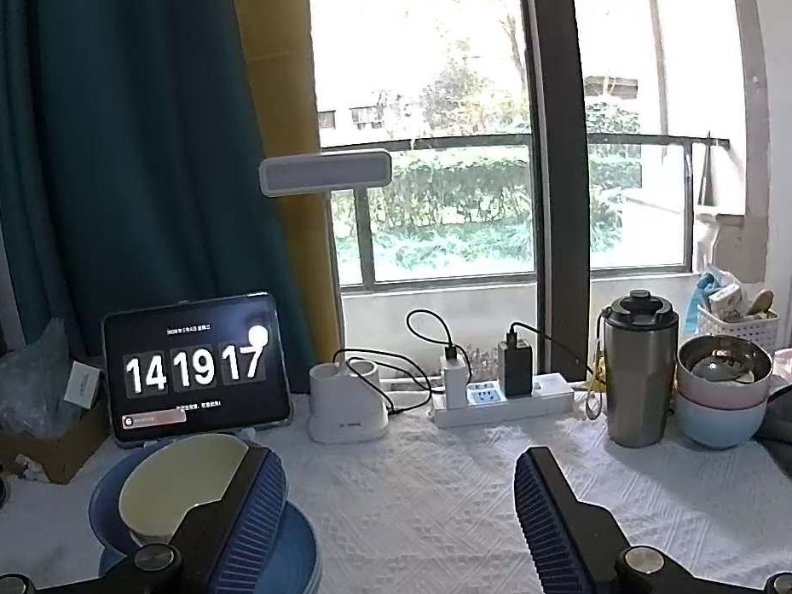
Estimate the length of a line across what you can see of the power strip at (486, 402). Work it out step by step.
Real size ≈ 18.9 cm
Edge pixels: (431, 410), (573, 391)
Size in pixels = √((573 − 431)² + (410 − 391)²) = 143 px
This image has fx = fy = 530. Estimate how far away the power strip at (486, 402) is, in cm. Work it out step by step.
Depth = focal length × real size ÷ size in pixels = 530 × 18.9 ÷ 143 = 70.0 cm
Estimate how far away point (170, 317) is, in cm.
65.7
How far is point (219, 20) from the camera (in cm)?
52.1
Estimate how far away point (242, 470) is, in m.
0.11
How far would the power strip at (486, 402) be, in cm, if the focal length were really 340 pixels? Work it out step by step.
Depth = focal length × real size ÷ size in pixels = 340 × 18.9 ÷ 143 = 44.9 cm
